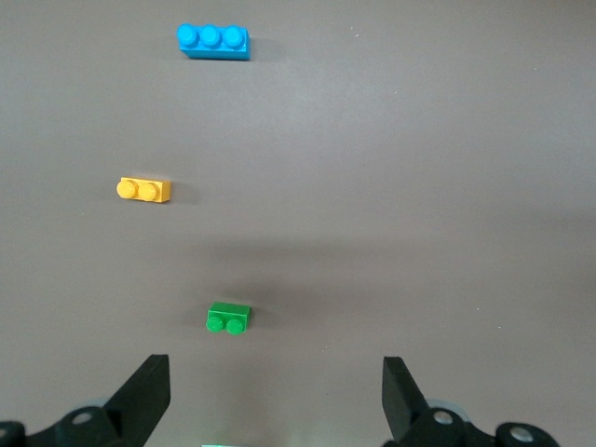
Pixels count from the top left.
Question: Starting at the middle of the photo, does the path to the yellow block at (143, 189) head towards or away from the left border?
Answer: Towards

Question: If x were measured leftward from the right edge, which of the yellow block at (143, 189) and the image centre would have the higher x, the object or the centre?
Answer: The object

